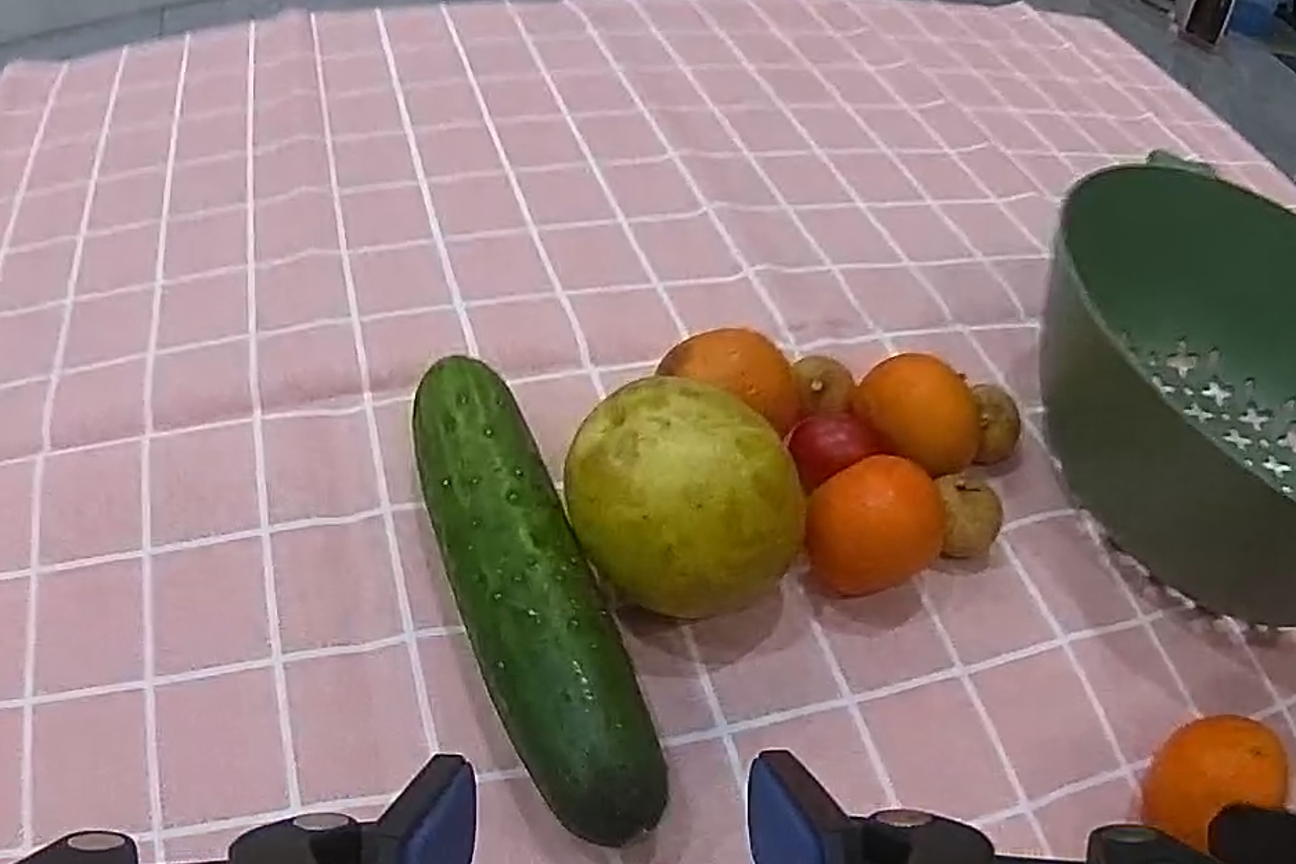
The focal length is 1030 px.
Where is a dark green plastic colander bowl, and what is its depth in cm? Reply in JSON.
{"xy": [1256, 416], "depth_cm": 38.6}
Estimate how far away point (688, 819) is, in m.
0.26
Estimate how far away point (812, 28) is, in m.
0.57
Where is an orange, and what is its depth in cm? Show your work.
Location: (879, 515)
Endpoints: (849, 467), (896, 583)
Span in the image = √((896 - 849)² + (583 - 467)²) = 125 px
Real span ≈ 3.6 cm
Depth = focal length · real span / span in the image = 1030 · 3.6 / 125 = 29.7 cm
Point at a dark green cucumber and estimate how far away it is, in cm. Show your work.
Location: (525, 590)
Endpoints: (466, 629), (593, 576)
Span in the image = √((593 - 466)² + (629 - 576)²) = 138 px
Real span ≈ 3.5 cm
Depth = focal length · real span / span in the image = 1030 · 3.5 / 138 = 26.1 cm
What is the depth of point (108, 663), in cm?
27.2
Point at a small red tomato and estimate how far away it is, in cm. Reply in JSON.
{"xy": [825, 441], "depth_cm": 32.1}
